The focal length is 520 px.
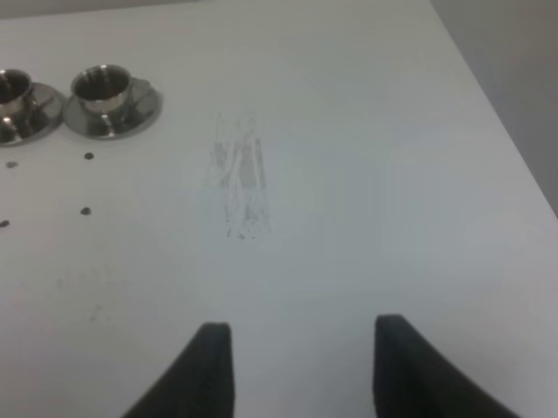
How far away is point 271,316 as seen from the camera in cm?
39.0

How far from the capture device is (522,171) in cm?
48.3

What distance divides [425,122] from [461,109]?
44 millimetres

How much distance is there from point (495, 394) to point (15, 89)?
500mm

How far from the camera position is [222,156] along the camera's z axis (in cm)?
50.3

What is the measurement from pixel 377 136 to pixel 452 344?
8.75 inches

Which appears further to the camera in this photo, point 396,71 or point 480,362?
point 396,71

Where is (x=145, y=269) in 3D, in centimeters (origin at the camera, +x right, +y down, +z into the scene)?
(-10.5, 4.5, 41.8)

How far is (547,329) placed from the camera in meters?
0.382

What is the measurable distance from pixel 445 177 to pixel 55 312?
0.346 meters

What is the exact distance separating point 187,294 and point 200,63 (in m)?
0.309

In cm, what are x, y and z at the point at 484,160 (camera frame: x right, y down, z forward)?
(19.3, -4.8, 49.3)

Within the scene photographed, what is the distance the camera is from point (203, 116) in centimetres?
54.3

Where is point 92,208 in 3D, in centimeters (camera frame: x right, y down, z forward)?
(-16.1, -0.4, 46.2)

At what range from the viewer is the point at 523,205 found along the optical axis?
1.497 ft

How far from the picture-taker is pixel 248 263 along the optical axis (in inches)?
16.58

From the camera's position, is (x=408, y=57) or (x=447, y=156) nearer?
(x=447, y=156)

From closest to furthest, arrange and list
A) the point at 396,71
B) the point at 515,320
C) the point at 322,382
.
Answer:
the point at 322,382, the point at 515,320, the point at 396,71

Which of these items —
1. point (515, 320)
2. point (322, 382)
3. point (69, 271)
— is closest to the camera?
point (322, 382)

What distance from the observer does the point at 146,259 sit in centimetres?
42.5

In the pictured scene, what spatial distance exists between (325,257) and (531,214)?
0.595 feet

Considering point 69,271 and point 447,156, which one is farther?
point 447,156

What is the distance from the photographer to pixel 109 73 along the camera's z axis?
53.0 cm
